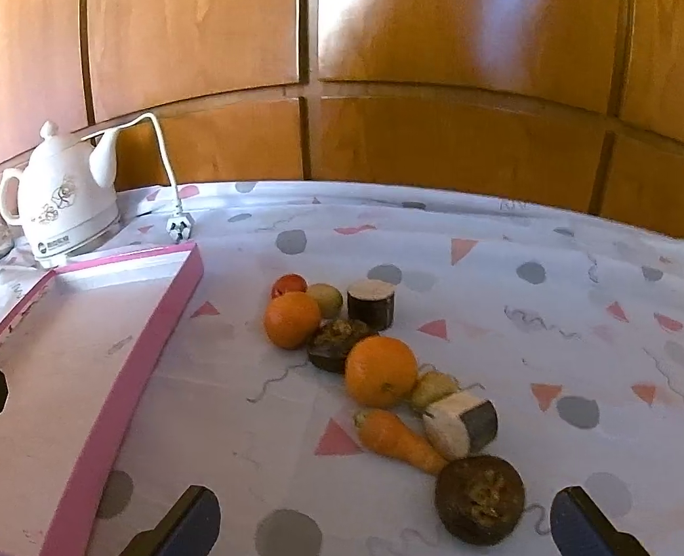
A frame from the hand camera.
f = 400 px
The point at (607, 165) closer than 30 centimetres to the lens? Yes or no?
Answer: no
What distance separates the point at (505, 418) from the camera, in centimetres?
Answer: It's roughly 20.9 centimetres from the lens.
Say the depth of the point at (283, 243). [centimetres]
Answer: I'd estimate 39.5 centimetres.
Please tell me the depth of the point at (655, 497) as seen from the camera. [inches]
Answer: Its depth is about 5.7 inches.
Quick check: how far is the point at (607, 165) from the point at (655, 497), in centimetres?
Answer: 43.0 centimetres
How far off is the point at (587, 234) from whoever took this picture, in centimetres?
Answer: 43.5 centimetres from the camera.
